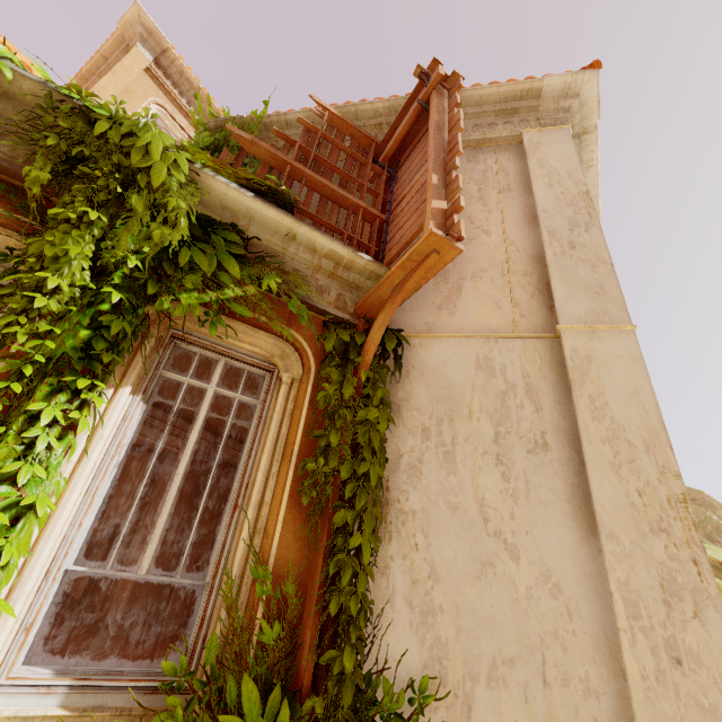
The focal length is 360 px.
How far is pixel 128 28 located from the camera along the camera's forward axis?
29.0 ft

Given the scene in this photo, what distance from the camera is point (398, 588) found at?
2920 millimetres

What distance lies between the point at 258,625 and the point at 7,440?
2.10 m

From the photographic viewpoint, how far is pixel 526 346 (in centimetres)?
387

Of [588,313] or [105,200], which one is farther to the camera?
[588,313]

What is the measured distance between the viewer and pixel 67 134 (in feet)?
9.50

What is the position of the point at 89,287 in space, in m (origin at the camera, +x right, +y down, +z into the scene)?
(-2.18, -0.59, 2.90)

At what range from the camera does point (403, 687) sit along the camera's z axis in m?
2.58

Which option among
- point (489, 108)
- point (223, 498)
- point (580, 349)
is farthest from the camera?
point (223, 498)

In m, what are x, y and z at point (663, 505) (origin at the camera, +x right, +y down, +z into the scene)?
(2.33, 1.12, 2.78)

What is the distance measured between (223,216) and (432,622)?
401 centimetres

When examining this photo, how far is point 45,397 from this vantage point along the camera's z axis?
8.09 feet

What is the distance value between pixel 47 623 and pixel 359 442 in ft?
24.0

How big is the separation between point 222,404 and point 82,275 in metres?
4.27

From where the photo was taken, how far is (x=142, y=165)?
3.01 m

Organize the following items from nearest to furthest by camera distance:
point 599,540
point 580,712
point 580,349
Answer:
point 580,712 < point 599,540 < point 580,349

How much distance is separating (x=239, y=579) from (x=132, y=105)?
10749 mm

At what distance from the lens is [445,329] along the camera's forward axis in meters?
4.18

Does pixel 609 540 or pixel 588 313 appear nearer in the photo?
pixel 609 540

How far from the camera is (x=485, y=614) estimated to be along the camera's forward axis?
2738 millimetres

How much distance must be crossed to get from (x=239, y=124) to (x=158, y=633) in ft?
31.2

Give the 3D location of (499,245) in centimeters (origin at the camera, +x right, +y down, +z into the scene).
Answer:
(181, -152, 474)
